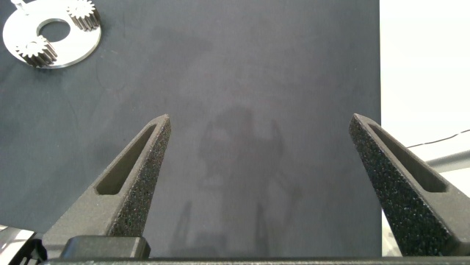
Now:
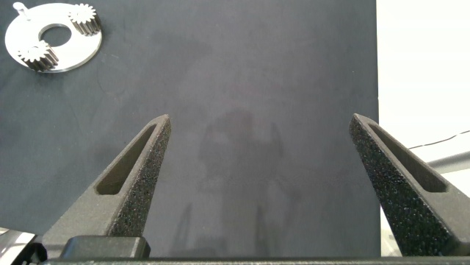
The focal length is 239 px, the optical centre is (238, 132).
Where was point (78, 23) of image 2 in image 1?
[77, 18]
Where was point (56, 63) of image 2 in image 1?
[54, 59]
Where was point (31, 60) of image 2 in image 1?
[29, 56]
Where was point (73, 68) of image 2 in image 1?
[72, 64]
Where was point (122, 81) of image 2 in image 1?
[121, 77]
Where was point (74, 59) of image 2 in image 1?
[73, 55]
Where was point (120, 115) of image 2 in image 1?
[119, 111]
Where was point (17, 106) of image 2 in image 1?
[15, 102]
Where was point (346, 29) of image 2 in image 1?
[348, 25]
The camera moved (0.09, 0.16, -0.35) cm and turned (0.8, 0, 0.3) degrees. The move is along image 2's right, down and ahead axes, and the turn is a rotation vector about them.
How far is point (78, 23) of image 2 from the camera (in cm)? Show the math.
Same point in image 1: (77, 18)
Lens distortion: small
With the camera's turn undone = (77, 18) rotated by (-0.8, 0, -0.3) degrees = (77, 23)
Disparity in x = 77 - 78 = -1 px, too small to triangulate
Depth by eye ≈ 38.2 cm
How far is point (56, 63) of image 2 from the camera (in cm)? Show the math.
Same point in image 1: (54, 59)
Lens distortion: small
With the camera's turn undone = (54, 59) rotated by (-0.8, 0, -0.3) degrees = (54, 64)
Disparity in x = 54 - 56 = -2 px, too small to triangulate
Depth by eye ≈ 37.4 cm
